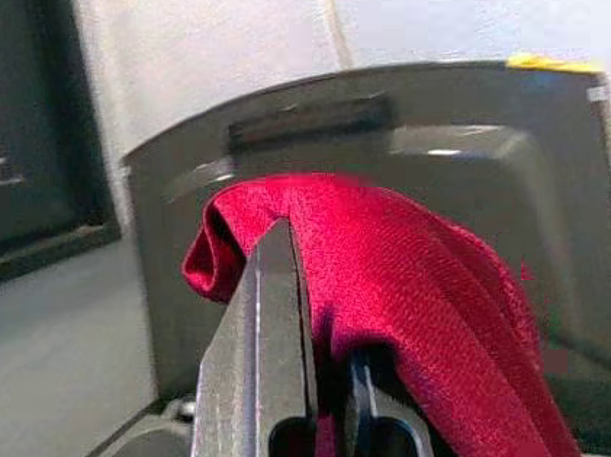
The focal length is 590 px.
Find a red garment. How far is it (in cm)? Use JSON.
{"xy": [402, 279], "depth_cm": 7.9}
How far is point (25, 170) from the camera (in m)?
0.70
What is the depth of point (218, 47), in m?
0.68
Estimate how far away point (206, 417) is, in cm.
6.7
